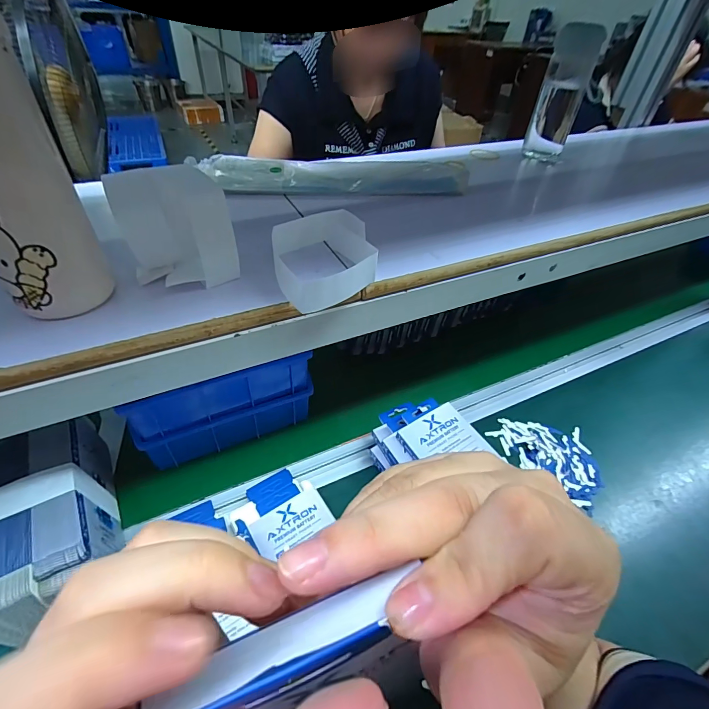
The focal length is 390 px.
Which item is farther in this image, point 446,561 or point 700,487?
point 700,487

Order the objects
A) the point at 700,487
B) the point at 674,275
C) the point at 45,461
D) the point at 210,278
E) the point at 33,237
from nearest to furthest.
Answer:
the point at 33,237, the point at 210,278, the point at 45,461, the point at 700,487, the point at 674,275

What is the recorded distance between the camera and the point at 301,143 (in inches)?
32.75

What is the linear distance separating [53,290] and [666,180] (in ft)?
3.631

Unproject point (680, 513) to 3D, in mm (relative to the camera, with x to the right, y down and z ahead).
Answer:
(369, 181, 437)

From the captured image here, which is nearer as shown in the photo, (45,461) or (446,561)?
(446,561)

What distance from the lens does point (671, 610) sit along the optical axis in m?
0.384

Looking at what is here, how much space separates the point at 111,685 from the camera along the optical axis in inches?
2.64

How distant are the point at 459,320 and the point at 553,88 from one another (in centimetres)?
34.2

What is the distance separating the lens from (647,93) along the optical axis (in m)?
0.771

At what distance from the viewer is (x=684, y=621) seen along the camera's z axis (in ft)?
1.248

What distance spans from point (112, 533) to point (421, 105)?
96.3cm

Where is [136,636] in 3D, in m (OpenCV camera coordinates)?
(-0.041, 0.053, 0.073)

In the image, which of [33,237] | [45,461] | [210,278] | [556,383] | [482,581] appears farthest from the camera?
[556,383]

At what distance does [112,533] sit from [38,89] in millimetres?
795

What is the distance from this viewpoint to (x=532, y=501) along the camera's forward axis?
94 millimetres

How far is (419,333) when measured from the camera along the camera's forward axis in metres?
0.605

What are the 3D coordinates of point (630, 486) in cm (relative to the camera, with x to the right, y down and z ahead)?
(33.4, 16.0, 46.6)

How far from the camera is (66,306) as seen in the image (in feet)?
0.880

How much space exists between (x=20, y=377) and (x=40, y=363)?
0.54 inches

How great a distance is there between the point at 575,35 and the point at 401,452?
59.7 cm

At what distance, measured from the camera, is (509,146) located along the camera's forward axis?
0.626 m

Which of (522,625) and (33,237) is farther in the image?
(33,237)
